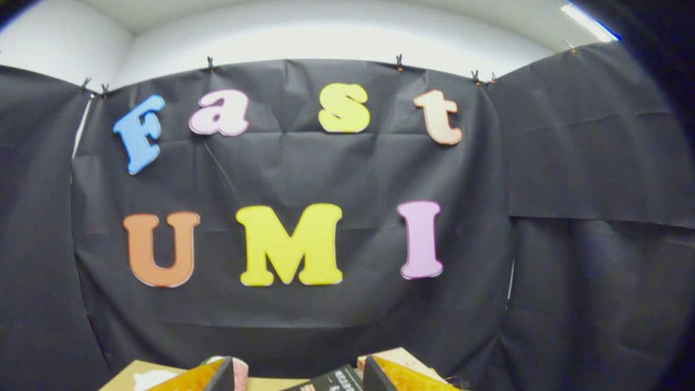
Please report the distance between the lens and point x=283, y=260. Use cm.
about 87.5 cm
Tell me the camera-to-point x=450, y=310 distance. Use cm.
about 91.2 cm
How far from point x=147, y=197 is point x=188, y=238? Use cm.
about 26.8 cm
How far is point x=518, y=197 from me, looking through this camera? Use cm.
about 94.2 cm
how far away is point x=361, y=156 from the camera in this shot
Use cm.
about 99.2 cm
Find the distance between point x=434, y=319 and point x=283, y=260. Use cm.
about 63.4 cm
